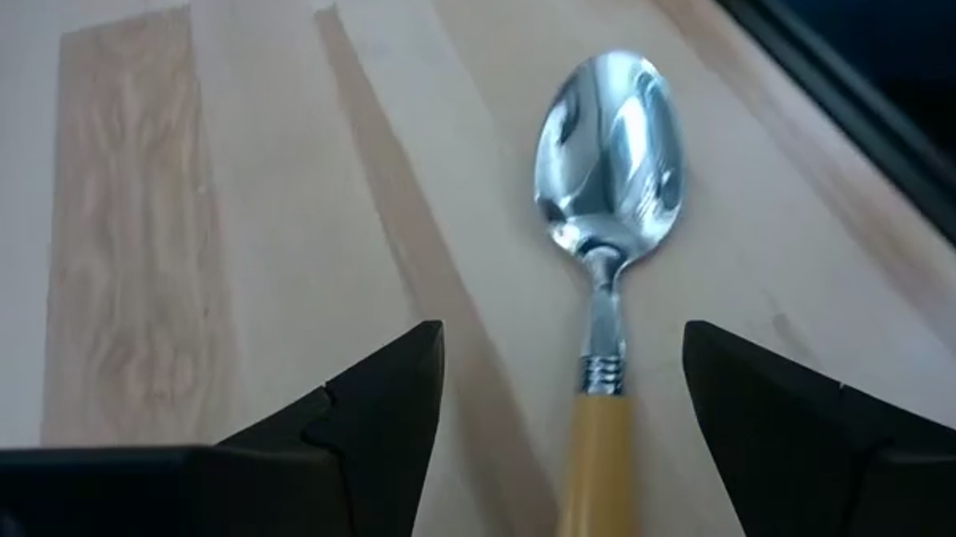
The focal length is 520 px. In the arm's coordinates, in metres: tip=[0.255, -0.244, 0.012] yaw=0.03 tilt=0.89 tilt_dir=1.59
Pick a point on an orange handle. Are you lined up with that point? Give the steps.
Orange handle: at (600, 472)
Going straight down, the gripper lands at: (559, 369)
Offset right in the image ≈ 0.007 m
Offset up in the image ≈ -0.024 m
Image right, in the arm's axes = (cos(yaw), sin(yaw)) = (cos(0.03), sin(0.03)) = (1.000, 0.030)
Image up, in the arm's axes = (-sin(yaw), cos(yaw)) = (-0.030, 1.000)
Move = offset right × image right + offset up × image up = 0.007 × (1.000, 0.030) + (-0.024) × (-0.030, 1.000) = (0.008, -0.024) m
Goal = tip + move = (0.255, -0.244) + (0.008, -0.024) = (0.263, -0.268) m
Length of the move = √(0.008² + (-0.024)²) = 0.025 m
Lined up (within 0.02 m)? 0.025 ≥ 0.02, so no
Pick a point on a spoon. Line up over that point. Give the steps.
Spoon: at (616, 171)
Going straight down, the gripper lands at: (559, 369)
Offset right in the image ≈ 0.014 m
Offset up in the image ≈ 0.043 m
Image right, in the arm's axes = (cos(yaw), sin(yaw)) = (cos(0.03), sin(0.03)) = (1.000, 0.030)
Image up, in the arm's axes = (-sin(yaw), cos(yaw)) = (-0.030, 1.000)
Move = offset right × image right + offset up × image up = 0.014 × (1.000, 0.030) + 0.043 × (-0.030, 1.000) = (0.013, 0.043) m
Goal = tip + move = (0.255, -0.244) + (0.013, 0.043) = (0.268, -0.201) m
Length of the move = √(0.013² + 0.043²) = 0.045 m
Lined up to begin with (within 0.02 m)? 0.045 ≥ 0.02, so no
